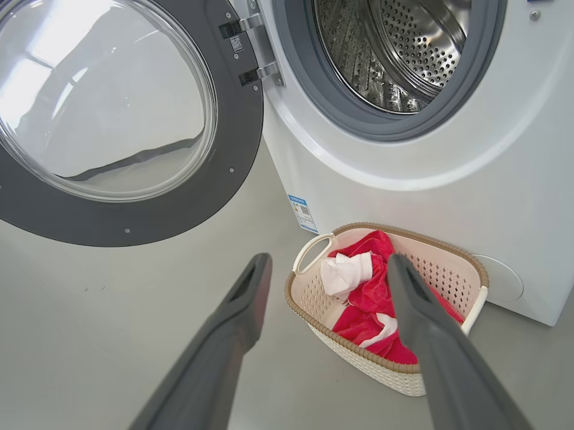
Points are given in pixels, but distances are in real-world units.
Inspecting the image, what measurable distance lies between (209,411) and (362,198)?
0.542 metres

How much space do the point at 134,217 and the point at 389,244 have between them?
1.502 feet

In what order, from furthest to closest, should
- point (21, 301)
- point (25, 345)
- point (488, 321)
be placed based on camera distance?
point (21, 301)
point (25, 345)
point (488, 321)

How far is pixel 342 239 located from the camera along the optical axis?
0.591m

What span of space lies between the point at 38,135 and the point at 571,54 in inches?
24.92

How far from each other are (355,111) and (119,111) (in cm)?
37.3

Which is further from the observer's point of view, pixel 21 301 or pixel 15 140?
pixel 21 301

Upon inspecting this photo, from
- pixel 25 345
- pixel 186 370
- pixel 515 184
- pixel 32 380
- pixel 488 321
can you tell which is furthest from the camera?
pixel 25 345

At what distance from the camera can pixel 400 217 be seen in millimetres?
520

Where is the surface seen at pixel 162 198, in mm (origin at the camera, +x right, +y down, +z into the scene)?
(-219, -28, 551)

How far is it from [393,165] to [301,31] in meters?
0.276

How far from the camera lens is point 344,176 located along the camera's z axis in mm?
569

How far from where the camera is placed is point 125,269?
104.9cm

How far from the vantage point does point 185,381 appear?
6.3 cm

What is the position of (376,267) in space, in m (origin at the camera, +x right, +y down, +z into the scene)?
(0.158, 0.092, 0.496)

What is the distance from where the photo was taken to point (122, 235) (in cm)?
54.8

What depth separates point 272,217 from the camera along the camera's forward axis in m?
0.996

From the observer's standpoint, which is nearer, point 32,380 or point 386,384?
point 386,384

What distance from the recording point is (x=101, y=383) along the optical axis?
68.3 centimetres

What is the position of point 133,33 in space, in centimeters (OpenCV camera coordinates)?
(-21.2, -25.1, 44.3)

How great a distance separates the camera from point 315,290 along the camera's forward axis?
578 millimetres

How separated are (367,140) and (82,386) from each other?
2.750 feet
